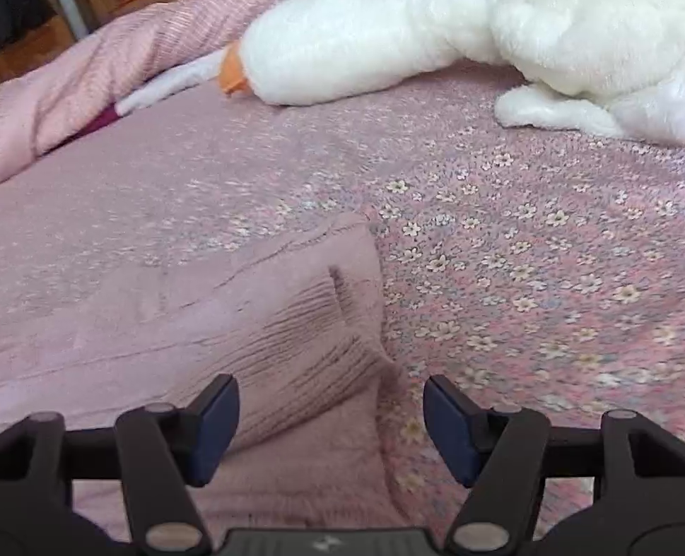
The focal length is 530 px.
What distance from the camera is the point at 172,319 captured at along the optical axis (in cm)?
28.8

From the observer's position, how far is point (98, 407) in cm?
24.5

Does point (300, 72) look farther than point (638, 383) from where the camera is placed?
Yes

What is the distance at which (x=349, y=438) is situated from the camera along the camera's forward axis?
0.189 metres

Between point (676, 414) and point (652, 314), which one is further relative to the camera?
point (652, 314)

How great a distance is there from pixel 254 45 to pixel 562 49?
35.2 centimetres

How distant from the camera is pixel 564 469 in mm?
87

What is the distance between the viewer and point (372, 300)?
0.250 metres

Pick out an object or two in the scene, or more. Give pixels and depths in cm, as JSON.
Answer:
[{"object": "big white plush goose", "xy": [568, 8], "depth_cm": 29.3}]

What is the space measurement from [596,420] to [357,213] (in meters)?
0.188

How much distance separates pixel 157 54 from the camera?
0.941 metres

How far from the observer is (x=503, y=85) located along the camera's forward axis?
446 millimetres

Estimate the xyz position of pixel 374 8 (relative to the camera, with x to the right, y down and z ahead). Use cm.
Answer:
(3.2, -25.9, 45.8)

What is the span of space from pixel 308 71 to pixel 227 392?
0.448m

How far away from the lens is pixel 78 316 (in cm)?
33.2

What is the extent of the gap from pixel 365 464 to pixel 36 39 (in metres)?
3.432

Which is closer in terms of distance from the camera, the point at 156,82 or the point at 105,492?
the point at 105,492

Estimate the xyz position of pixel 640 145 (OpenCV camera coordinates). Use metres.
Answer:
(0.193, -0.084, 0.293)
